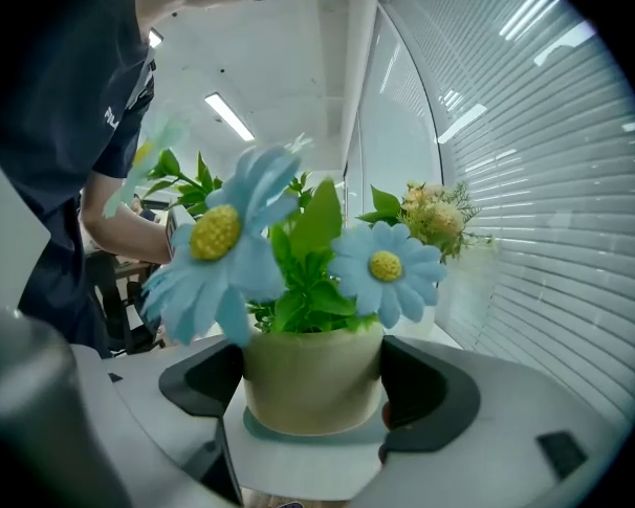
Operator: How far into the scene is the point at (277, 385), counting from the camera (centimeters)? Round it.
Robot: 7
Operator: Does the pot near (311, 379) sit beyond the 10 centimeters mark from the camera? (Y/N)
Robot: N.
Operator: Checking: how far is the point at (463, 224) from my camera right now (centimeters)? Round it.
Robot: 19
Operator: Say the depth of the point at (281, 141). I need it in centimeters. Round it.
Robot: 270
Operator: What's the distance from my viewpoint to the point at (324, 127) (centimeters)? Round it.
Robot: 234
